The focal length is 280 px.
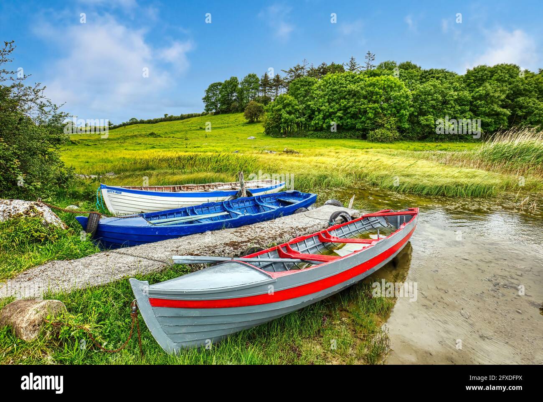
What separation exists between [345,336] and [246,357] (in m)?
1.85

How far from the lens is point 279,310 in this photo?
14.8 ft

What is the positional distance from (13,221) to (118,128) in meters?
70.7

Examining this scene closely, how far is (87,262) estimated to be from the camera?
18.7 feet

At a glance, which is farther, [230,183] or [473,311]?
[230,183]

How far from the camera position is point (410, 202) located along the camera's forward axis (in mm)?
13891

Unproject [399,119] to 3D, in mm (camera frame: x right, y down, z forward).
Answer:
(21326, -13455, 45812)

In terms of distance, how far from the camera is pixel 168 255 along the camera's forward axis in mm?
6168

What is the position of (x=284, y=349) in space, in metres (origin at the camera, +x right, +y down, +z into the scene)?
(0.21, 2.32, 4.32)

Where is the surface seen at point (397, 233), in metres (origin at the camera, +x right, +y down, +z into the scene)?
(3.15, 0.80, 6.88)

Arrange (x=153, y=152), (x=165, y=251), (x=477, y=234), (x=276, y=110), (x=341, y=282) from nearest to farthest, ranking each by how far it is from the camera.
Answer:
(x=341, y=282) < (x=165, y=251) < (x=477, y=234) < (x=153, y=152) < (x=276, y=110)

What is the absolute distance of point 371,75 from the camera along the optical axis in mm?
54156

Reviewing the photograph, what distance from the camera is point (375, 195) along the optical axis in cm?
1493

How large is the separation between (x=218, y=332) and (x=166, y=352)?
73cm

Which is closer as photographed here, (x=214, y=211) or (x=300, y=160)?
(x=214, y=211)

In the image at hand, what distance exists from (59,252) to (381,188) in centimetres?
1549

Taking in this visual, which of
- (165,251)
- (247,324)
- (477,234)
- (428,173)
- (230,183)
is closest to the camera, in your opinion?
(247,324)

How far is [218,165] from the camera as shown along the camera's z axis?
18.0 metres

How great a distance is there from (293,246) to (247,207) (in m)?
4.29

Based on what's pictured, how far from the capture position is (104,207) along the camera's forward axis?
10148mm

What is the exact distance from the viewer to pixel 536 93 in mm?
46688

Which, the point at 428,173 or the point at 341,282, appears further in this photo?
the point at 428,173
